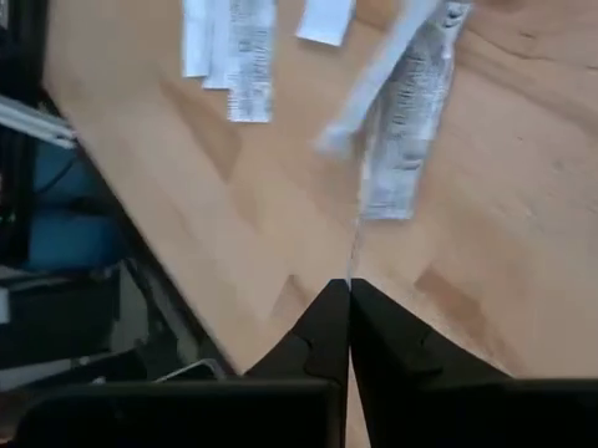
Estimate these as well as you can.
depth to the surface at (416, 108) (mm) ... 154
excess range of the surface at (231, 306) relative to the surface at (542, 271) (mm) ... 130
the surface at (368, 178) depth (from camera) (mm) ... 170
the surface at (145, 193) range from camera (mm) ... 328
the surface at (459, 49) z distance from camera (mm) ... 143
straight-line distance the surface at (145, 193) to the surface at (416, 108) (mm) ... 243
